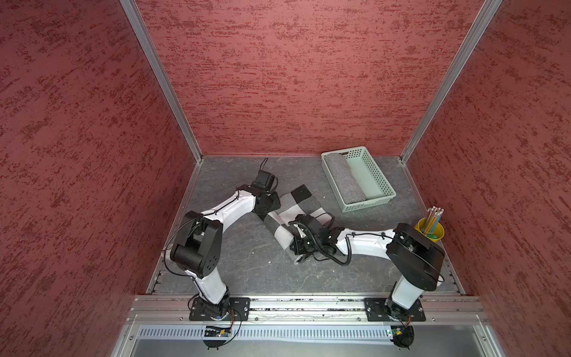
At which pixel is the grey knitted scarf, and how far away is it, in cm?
(338, 164), 108.8 cm
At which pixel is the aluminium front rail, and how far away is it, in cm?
(176, 309), 76.9 cm
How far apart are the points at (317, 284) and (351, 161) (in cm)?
66.8
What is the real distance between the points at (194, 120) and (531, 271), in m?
1.38
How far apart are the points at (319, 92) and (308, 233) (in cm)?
62.0
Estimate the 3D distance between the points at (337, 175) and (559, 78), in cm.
72.0
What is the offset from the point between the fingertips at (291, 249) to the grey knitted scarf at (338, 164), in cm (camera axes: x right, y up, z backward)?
23.9, 35.6, -21.1
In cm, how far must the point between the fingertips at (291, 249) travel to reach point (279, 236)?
7.0
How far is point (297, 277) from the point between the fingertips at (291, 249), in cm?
10.6
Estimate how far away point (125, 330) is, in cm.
72.0
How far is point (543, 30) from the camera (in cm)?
58.3
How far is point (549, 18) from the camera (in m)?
0.57
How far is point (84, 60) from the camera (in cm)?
58.0
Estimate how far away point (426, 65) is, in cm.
87.8
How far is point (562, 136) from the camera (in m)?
0.54
